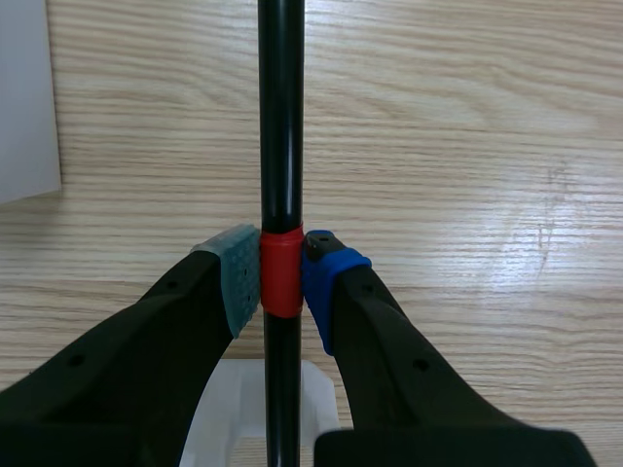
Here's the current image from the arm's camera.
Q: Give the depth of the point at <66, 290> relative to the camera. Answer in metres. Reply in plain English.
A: Measured from the camera, the point at <66, 290> is 0.171m away.
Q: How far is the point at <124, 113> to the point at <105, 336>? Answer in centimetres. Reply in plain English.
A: The distance from the point at <124, 113> to the point at <105, 336> is 12.2cm.
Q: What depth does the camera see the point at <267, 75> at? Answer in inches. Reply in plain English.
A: Relative to the camera, the point at <267, 75> sits at a depth of 3.7in.
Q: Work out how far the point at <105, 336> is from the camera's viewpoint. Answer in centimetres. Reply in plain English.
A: The estimated depth of the point at <105, 336> from the camera is 6.4cm.
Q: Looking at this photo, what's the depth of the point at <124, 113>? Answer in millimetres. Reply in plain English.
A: In this image, the depth of the point at <124, 113> is roughly 157mm.
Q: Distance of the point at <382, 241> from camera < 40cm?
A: yes
